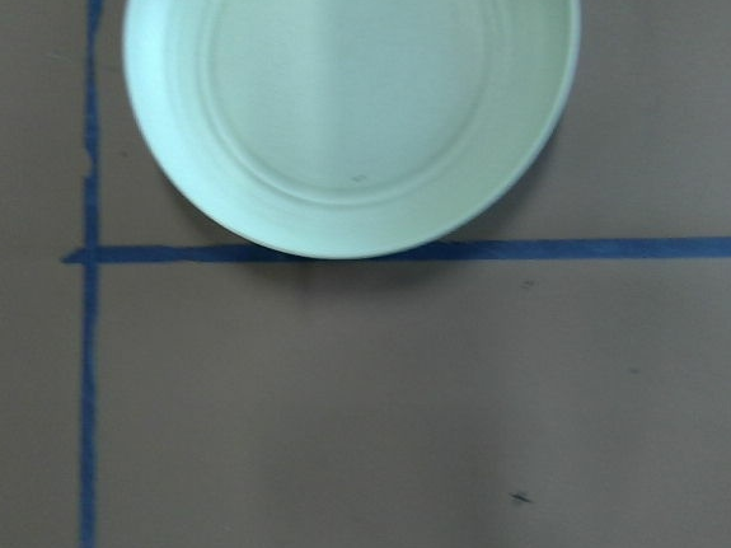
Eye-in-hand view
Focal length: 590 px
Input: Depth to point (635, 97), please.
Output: Roughly 12 inches from the viewpoint.
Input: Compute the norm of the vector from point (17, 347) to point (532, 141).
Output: 12 inches or so.
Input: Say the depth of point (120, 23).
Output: I'd say 14 inches.
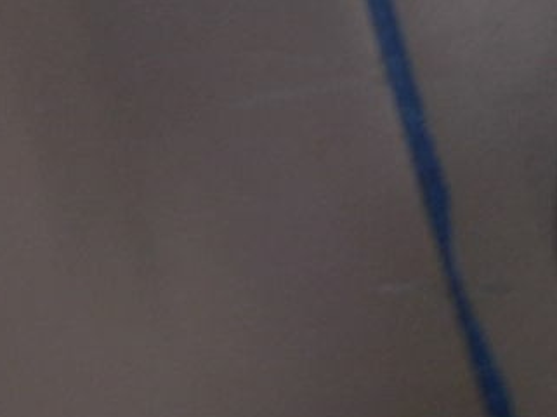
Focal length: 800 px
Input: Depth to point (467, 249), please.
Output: Roughly 12 inches from the viewpoint.
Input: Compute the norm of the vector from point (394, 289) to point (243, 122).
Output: 4 inches or so.
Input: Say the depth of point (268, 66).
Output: I'd say 13 inches.
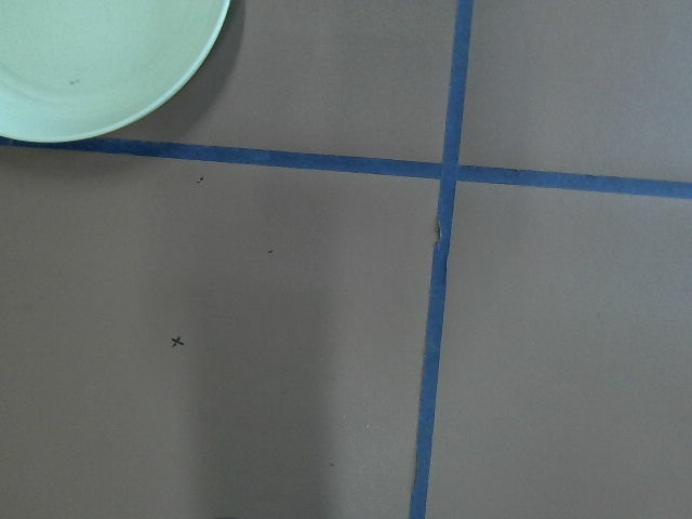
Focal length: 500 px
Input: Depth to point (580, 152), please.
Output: Roughly 12 inches from the viewpoint.
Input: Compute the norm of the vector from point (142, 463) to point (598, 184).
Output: 14 inches or so.
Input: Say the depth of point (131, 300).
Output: I'd say 13 inches.
